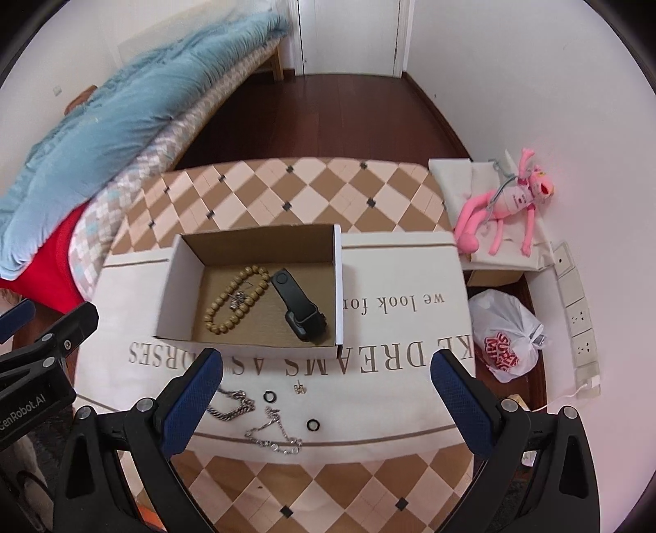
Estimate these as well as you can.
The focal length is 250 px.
Tell me how much more distant the pink plush toy at (504, 205) is than the small earring at (299, 386).
=> About 36.2 centimeters further away.
So how far away from us is the open cardboard box at (181, 263) in this picture?
=> Roughly 25.0 centimeters.
how far between the pink plush toy at (504, 205) and the point at (221, 431)
=> I'd say 85.2 centimeters.
What distance is the white plastic bag at (506, 336) from the camera at?
=> Maybe 52.1 centimeters.
Along the viewing direction, how far away is the black smartwatch at (297, 306)?
=> It's about 23.0 centimeters away.
Judging by depth only, is the cloth at (402, 304) nearer to the viewer than the checkered table at (312, 193)? Return a boolean.
=> True
Is the distance from the camera to the point at (393, 292) smaller than the distance from the camera to the point at (274, 132)? Return a boolean.
=> True
